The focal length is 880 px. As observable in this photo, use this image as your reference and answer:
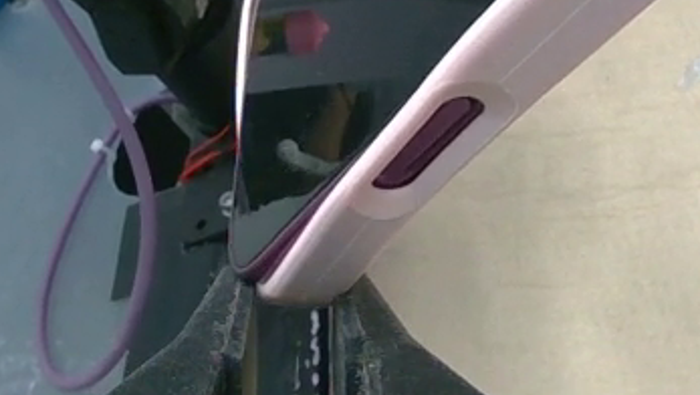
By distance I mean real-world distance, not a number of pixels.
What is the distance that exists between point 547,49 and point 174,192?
0.426 metres

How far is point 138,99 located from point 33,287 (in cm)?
13.7

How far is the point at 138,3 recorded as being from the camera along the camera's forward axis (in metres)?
0.400

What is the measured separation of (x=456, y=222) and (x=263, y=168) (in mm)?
275

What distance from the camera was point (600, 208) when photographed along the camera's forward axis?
36.2cm

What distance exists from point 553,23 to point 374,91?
1.10 inches

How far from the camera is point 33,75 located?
669 mm

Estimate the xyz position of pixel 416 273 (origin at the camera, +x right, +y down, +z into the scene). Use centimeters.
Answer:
(2.9, 3.3, 38.9)

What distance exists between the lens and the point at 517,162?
39.8cm

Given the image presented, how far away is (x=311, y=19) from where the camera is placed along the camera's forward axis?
5.02 inches

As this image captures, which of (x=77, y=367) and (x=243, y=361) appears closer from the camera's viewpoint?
(x=243, y=361)

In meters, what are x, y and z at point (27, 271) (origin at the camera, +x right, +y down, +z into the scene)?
(-0.197, 0.045, 0.525)

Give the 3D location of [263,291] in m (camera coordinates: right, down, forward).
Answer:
(-0.012, 0.013, 0.122)

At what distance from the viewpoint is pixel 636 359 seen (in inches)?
12.57

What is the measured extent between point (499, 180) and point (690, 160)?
0.266ft

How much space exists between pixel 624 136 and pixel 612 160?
1.3cm

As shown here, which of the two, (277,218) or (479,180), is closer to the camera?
(277,218)

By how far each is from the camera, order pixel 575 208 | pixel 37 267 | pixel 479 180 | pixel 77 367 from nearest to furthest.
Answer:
pixel 575 208 → pixel 479 180 → pixel 77 367 → pixel 37 267

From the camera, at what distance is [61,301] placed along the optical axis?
49.1cm

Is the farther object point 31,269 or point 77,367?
point 31,269

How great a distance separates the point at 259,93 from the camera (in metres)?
0.138

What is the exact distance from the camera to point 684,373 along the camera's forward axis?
30.7 centimetres

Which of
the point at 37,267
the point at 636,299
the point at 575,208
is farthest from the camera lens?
the point at 37,267
